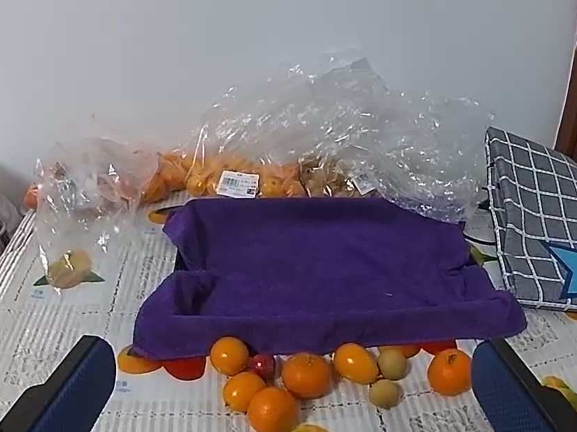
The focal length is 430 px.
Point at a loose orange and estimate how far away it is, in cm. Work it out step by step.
Pixel: (306, 374)
Opposite edges: (281, 377), (333, 377)
Size in pixels = 333 - 281 = 52 px
True size ~ 4.4 cm
Distance from the camera = focal length * true size / size in pixels = 430 * 4.4 / 52 = 36.4 cm
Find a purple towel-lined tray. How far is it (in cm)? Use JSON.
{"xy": [322, 264], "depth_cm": 49.7}
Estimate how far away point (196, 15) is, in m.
0.577
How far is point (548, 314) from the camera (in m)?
0.429
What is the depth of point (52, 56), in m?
0.570
